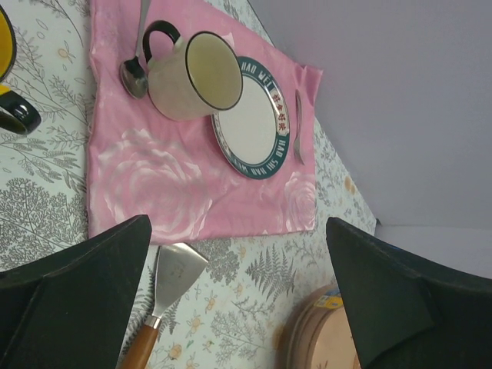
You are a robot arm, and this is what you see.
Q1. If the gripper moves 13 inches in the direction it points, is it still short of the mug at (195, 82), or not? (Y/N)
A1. N

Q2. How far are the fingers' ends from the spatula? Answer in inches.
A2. approximately 10.6 inches

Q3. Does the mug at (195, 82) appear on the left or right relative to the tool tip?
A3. left

